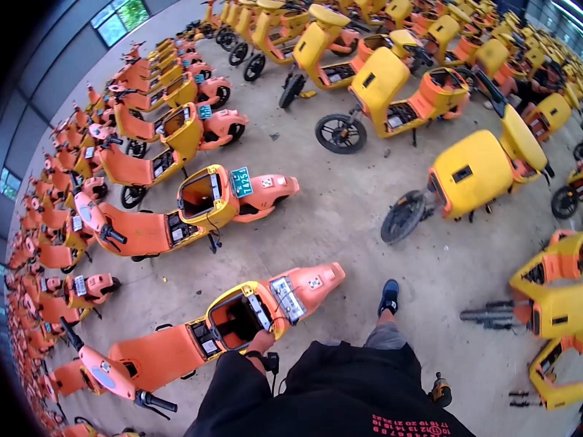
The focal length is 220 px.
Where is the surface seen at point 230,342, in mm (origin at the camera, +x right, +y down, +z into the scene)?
(-286, 539, 861)

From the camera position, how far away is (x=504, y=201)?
1074 mm

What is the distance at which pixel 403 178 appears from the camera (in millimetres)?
1457

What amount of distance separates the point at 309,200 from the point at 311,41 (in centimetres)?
114.5

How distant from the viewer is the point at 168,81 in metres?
1.929

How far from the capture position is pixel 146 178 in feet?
5.300

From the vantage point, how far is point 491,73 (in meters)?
0.942

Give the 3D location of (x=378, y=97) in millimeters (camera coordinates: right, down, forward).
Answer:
(433, -639, 987)

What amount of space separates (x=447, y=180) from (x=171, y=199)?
6.725ft

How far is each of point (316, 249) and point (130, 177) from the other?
1671 mm

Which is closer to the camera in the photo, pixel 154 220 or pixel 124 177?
pixel 154 220

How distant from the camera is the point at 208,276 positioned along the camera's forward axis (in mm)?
1471

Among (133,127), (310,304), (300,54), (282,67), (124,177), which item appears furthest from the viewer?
(282,67)

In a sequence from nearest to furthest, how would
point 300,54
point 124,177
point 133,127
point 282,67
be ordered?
1. point 300,54
2. point 124,177
3. point 133,127
4. point 282,67

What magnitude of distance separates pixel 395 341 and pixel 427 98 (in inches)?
56.95

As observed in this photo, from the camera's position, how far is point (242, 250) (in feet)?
4.910

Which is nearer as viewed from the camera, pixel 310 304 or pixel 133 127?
pixel 310 304

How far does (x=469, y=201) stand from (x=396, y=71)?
69.1cm

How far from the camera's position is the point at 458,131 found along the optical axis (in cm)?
137.1

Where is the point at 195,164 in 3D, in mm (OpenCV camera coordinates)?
(-866, -480, 1828)

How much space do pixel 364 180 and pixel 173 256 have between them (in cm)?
155.2

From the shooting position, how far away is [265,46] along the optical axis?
1665mm

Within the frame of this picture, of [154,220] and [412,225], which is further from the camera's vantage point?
[154,220]
